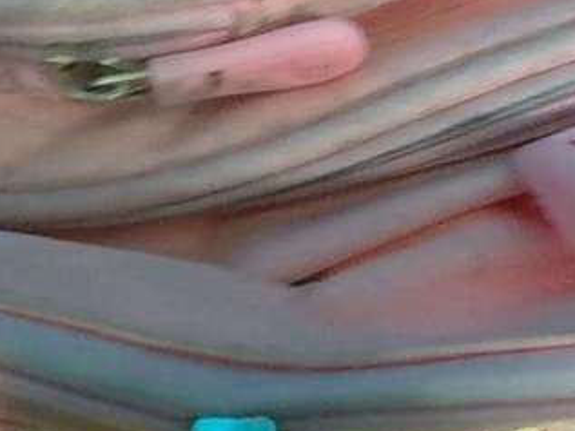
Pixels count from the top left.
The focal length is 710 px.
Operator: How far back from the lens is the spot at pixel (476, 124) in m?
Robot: 0.099
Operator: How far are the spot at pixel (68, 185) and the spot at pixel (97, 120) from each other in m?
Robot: 0.010
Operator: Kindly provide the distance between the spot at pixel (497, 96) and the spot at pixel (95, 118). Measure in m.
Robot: 0.057
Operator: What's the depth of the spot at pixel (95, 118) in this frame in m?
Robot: 0.100
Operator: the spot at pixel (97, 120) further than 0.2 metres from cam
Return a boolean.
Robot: false
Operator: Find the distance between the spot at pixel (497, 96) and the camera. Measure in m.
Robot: 0.099
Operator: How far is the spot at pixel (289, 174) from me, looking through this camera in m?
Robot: 0.098
